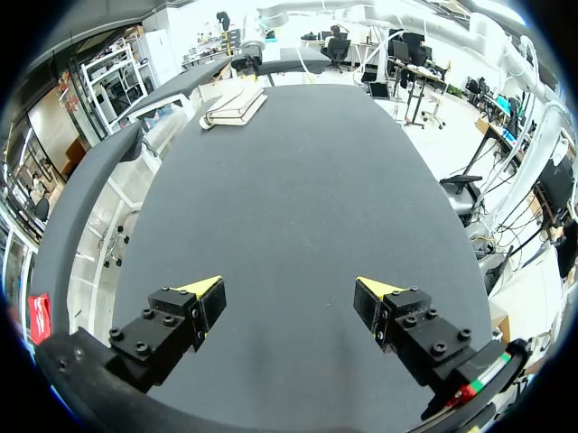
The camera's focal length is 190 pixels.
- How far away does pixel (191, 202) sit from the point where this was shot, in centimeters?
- 35.1 centimeters
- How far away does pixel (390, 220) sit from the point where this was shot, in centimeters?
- 29.5 centimeters
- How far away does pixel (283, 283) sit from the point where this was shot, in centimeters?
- 25.3 centimeters
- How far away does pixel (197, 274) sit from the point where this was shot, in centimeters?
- 26.6 centimeters
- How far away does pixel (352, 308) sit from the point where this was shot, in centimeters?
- 22.4 centimeters
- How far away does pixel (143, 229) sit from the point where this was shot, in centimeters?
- 32.3 centimeters
